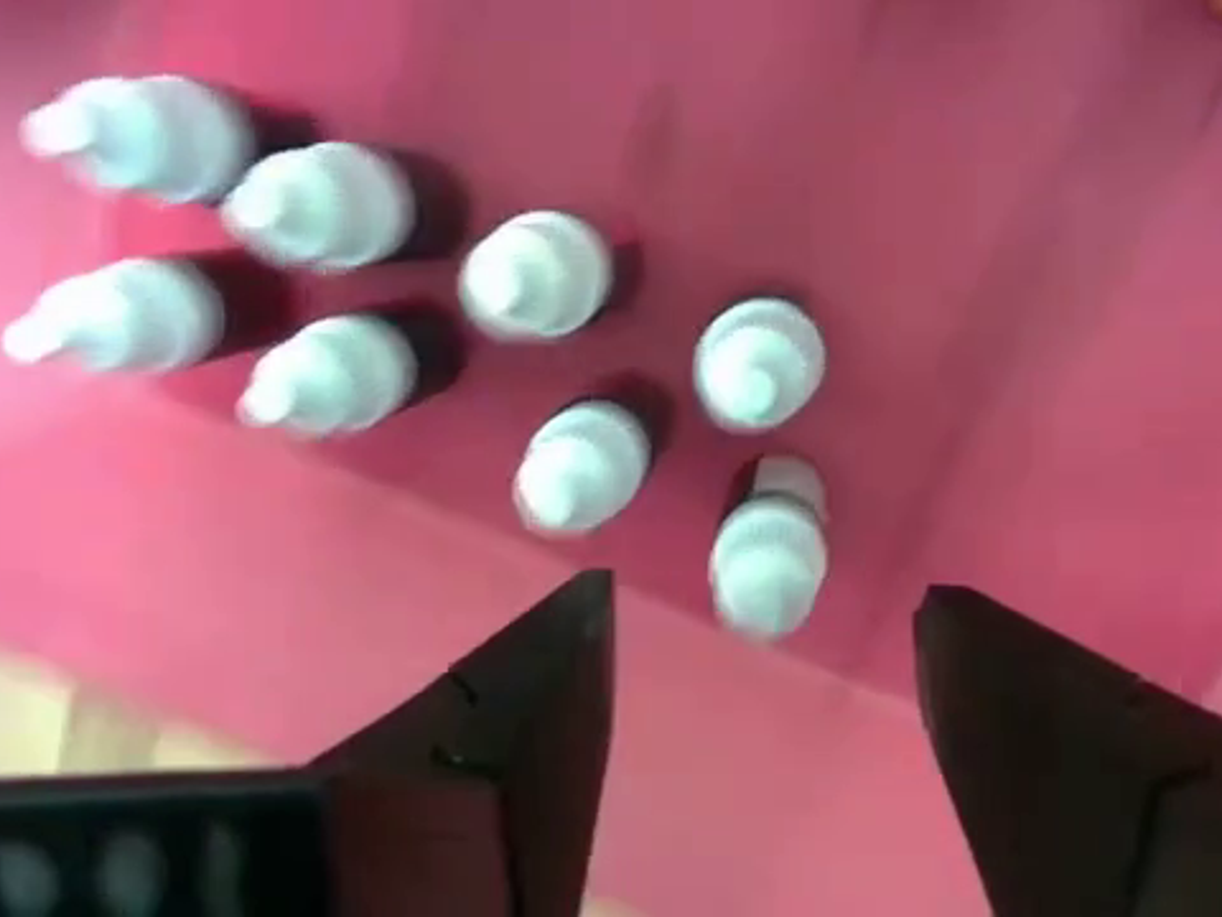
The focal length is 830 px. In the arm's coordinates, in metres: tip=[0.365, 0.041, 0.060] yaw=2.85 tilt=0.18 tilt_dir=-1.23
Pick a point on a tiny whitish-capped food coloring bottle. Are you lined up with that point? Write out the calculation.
Tiny whitish-capped food coloring bottle: pixel (767, 554)
Going straight down, the gripper lands at: (777, 579)
Offset right in the picture ≈ -0.001 m
Offset up in the picture ≈ 0.004 m
Picture right, in the arm's axes = (cos(yaw), sin(yaw)) = (cos(2.85), sin(2.85)) = (-0.958, 0.287)
Picture up, in the arm's axes = (-sin(yaw), cos(yaw)) = (-0.287, -0.958)
Move = offset right * picture right + offset up * picture up = -0.001 * (-0.958, 0.287) + 0.004 * (-0.287, -0.958) = (0.000, -0.004) m
New position = tip + move = (0.365, 0.041) + (0.000, -0.004) = (0.365, 0.037) m
Length of the move = sqrt(0.000^2 + (-0.004)^2) = 0.004 m
Lined up (within 0.02 m)? 0.004 < 0.02, so yes
